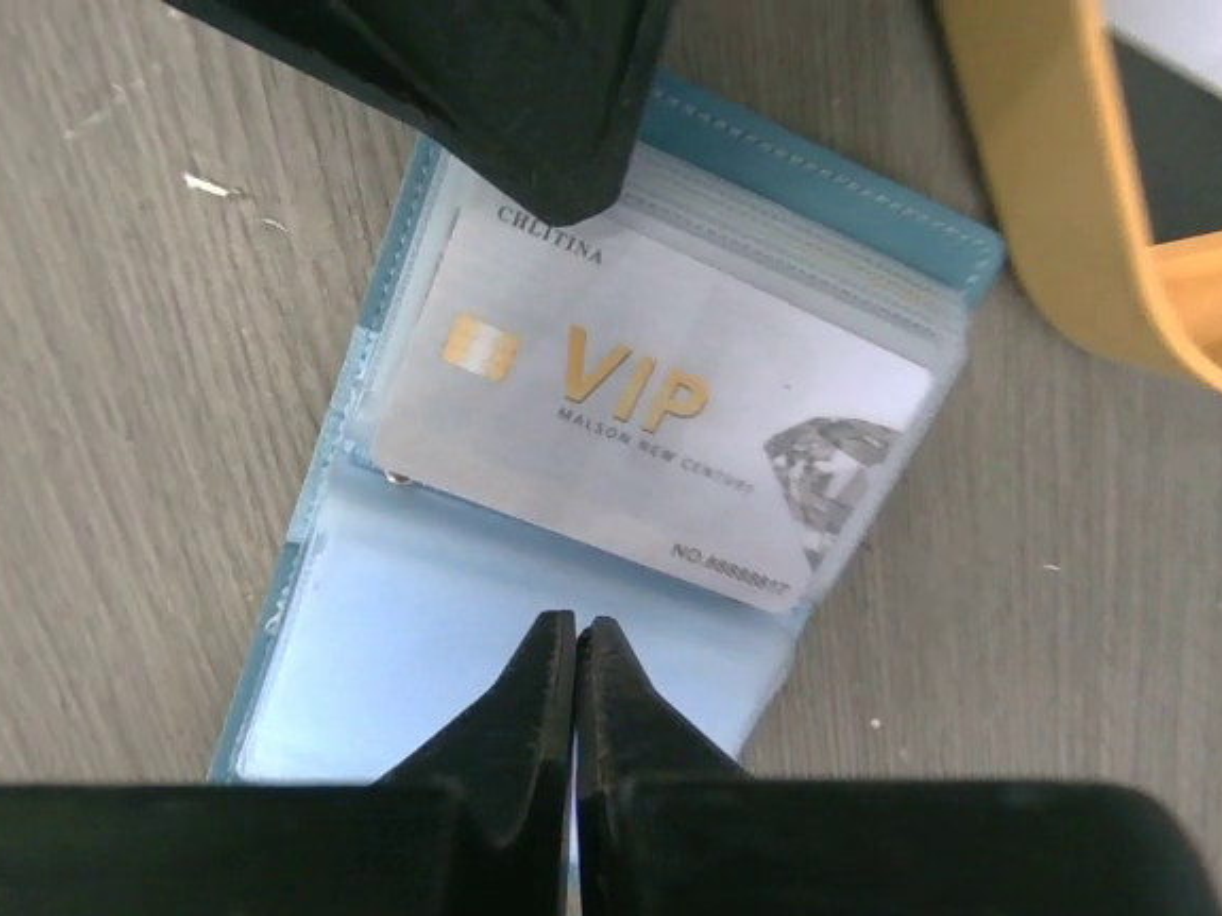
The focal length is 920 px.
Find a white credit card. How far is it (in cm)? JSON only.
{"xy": [630, 402], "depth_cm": 15.6}
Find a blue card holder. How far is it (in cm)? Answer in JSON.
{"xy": [417, 583], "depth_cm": 17.0}
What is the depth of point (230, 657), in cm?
18.2
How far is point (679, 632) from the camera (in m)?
0.176
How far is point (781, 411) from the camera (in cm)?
15.9
